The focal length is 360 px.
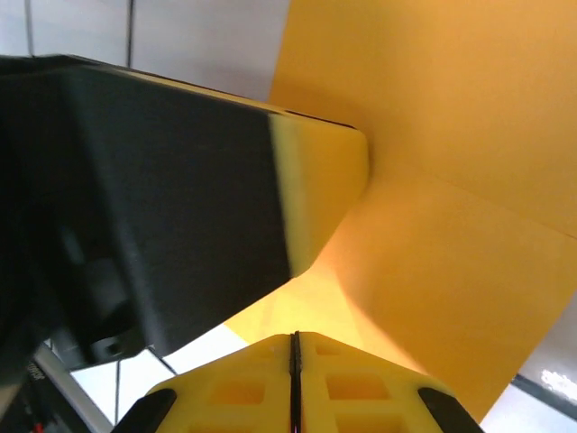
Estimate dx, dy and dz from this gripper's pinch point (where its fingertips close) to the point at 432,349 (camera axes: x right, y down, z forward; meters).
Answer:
(0.040, 0.003, 0.010)

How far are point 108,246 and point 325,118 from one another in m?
0.070

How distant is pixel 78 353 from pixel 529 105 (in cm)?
11.4

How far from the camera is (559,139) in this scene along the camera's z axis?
0.076m

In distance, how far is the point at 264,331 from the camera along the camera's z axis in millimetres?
142

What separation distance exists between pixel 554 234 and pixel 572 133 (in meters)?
0.022

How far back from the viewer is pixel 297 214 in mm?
72

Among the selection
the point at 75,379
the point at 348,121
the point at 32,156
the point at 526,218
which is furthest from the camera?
the point at 75,379

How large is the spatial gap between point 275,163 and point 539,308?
7.3 cm

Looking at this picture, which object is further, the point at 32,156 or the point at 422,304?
the point at 422,304

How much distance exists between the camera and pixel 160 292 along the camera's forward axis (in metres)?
0.070

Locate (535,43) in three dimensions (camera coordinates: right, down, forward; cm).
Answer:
(5.3, -3.8, 7.5)

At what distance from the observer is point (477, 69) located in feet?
0.270

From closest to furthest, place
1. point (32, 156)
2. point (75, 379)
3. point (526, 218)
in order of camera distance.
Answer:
point (32, 156) < point (526, 218) < point (75, 379)

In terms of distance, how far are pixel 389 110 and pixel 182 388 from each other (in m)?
0.082

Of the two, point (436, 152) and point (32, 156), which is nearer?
point (32, 156)

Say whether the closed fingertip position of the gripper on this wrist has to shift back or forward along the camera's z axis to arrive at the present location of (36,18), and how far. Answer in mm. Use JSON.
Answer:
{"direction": "forward", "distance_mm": 103}

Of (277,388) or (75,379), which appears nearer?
(277,388)

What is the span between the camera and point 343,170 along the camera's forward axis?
8.5 centimetres

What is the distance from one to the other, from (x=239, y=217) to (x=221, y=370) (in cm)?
3.1

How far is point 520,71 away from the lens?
0.255 ft

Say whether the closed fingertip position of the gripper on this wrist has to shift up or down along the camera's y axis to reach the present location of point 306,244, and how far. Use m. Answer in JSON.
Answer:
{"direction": "up", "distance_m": 0.029}

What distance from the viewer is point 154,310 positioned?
71mm

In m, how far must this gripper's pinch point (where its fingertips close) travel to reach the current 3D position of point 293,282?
0.037

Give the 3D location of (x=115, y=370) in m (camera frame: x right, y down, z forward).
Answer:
(-0.114, 0.099, 0.233)

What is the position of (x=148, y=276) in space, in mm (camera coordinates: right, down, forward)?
(-27, 11, 68)

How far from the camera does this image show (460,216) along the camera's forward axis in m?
0.091
